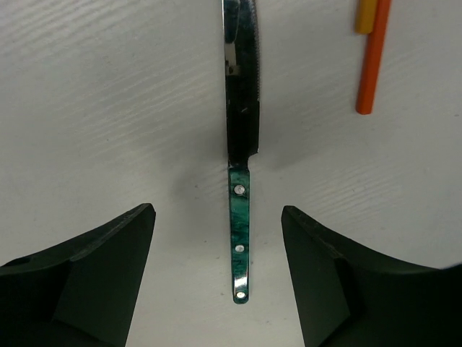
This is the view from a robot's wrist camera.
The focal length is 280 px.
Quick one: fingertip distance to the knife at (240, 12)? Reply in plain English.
The fingertips are 3.7in from the knife at (240, 12).

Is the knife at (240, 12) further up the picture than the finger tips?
Yes.

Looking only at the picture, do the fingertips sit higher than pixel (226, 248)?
Yes.

